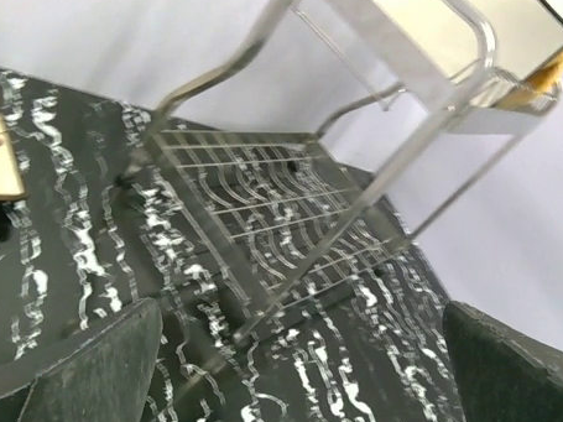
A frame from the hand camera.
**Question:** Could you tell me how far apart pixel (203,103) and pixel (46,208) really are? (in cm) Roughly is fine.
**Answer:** 36cm

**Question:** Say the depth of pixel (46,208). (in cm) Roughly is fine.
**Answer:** 55cm

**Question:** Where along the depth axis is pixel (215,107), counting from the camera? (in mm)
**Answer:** 845mm

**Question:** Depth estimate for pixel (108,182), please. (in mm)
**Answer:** 630mm

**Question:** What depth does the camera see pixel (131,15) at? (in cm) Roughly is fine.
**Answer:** 67cm

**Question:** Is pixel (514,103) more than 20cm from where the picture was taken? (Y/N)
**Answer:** Y

